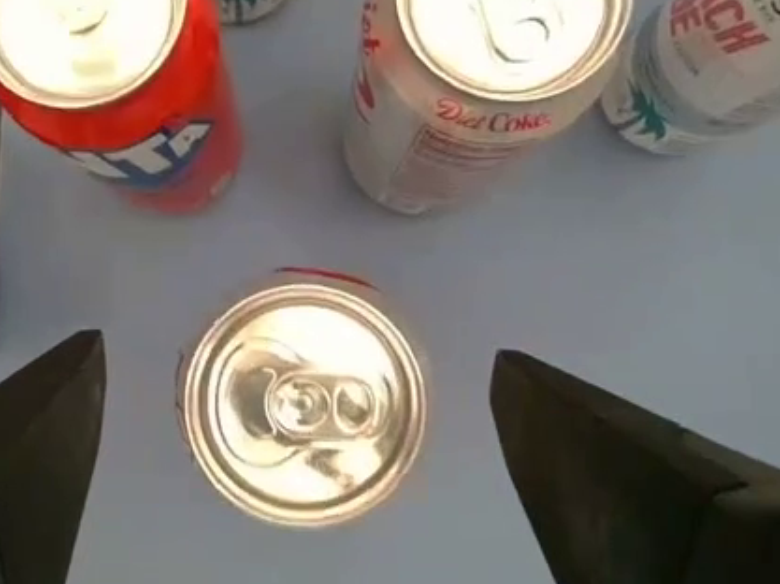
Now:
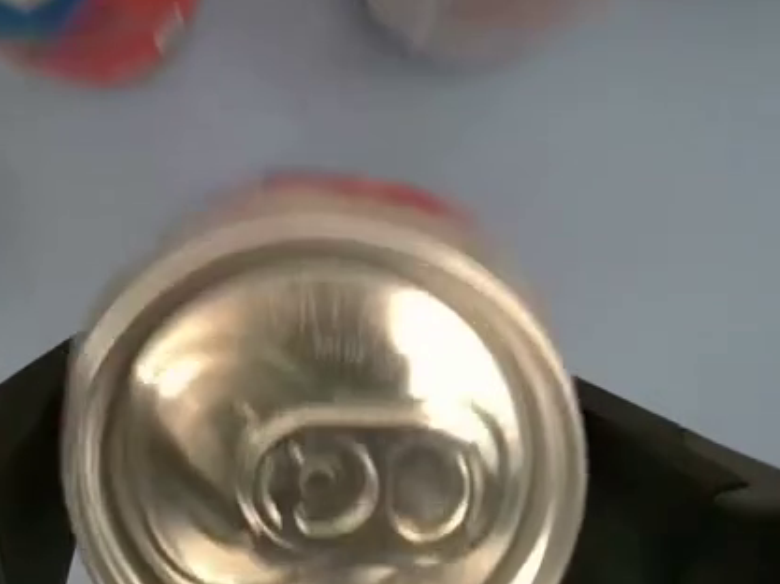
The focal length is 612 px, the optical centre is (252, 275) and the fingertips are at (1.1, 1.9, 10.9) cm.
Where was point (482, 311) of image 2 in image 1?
[380, 328]
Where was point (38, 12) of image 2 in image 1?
[158, 177]
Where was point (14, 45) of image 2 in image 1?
[137, 192]
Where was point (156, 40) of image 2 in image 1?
[211, 190]
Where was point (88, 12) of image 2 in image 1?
[183, 176]
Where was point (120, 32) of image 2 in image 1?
[193, 186]
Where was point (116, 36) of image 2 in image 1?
[192, 188]
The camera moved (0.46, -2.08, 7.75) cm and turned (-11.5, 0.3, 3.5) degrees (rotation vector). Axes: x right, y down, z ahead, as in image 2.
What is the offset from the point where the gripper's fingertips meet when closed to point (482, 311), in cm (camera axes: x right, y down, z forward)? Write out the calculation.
Same point in image 1: (380, 328)
Lens distortion: small
With the camera's turn undone = (380, 328) rotated by (11.5, -0.3, -3.5) degrees = (376, 197)
Parallax in y = 197 - 311 = -114 px
Pixels from centre = 197 - 275 = -78 px
Depth = (focal length · move down - pixels from centre · move ahead) / parallax = (612 · (-2.08) - (-78) · 7.75) / (-114) = (-1272.96 - (-604.5)) / (-114) = -668.46 / (-114) = 5.9 cm
Right of the camera = (x - centre x) · depth / focal length = (482 - 252) · 5.9 / 612 = 2.2 cm
Down from the camera = (y - centre y) · depth / focal length = (311 - 275) · 5.9 / 612 = 0.3 cm
From the fingertips = (right, down, depth) - fingertips = (2.2, 0.3, 5.9) - (1.1, 1.9, 10.9) = (1.1, -1.6, -5.0) cm
Between the fingers? no
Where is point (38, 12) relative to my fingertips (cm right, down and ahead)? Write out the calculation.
Same point in image 1: (158, 177)
Lens distortion: small
With the camera's turn undone = (158, 177) rotated by (11.5, -0.3, -3.5) degrees = (140, 51)
Parallax in x = 140 - 38 = 102 px
Pixels from centre = 140 - 252 = -112 px
Depth = (focal length · move right - pixels from centre · move ahead) / parallax = (612 · 0.46 - (-112) · 7.75) / 102 = (281.52 - (-868)) / 102 = 1149.52 / 102 = 11.3 cm
Right of the camera = (x - centre x) · depth / focal length = (38 - 252) · 11.3 / 612 = -4.0 cm
Down from the camera = (y - centre y) · depth / focal length = (12 - 275) · 11.3 / 612 = -4.9 cm
From the fingertips = (right, down, depth) - fingertips = (-4.0, -4.9, 11.3) - (1.1, 1.9, 10.9) = (-5.1, -6.8, 0.4) cm
Between the fingers? no
